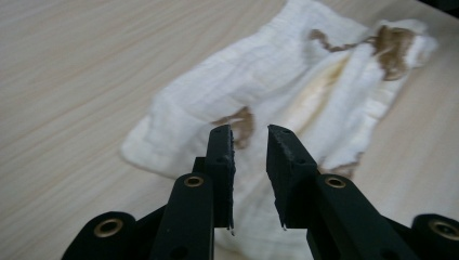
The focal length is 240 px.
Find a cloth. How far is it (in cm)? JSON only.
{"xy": [282, 81], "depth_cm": 22.1}
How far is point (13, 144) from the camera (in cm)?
17.9
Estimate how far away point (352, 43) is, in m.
0.25
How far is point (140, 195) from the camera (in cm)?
16.3
